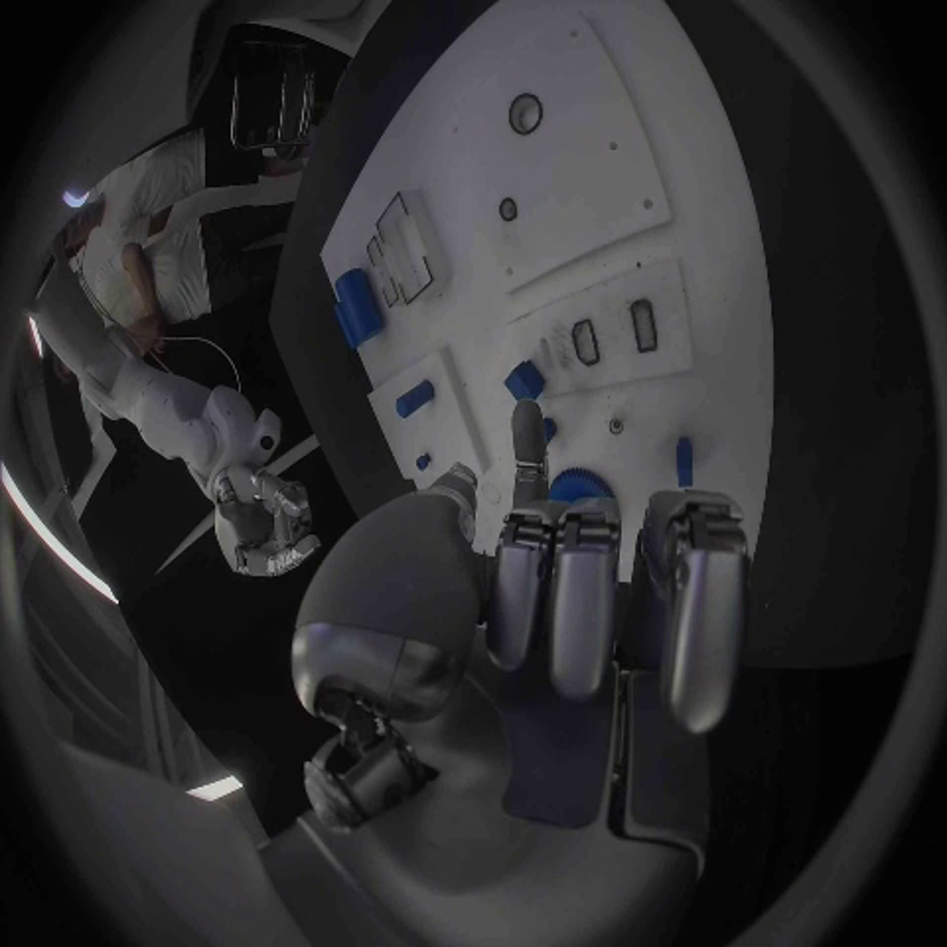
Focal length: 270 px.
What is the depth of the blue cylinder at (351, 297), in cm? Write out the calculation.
Physical size ≈ 6.0 cm
Endpoints: (343, 275), (367, 337)
Size in pixels = √((367 - 343)² + (337 - 275)²) = 66 px
Distance from the camera = focal length × physical size / size in pixels = 270 × 6.0 / 66 = 24.5 cm
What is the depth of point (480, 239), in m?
0.165
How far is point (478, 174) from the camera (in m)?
0.136
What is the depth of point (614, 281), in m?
0.124
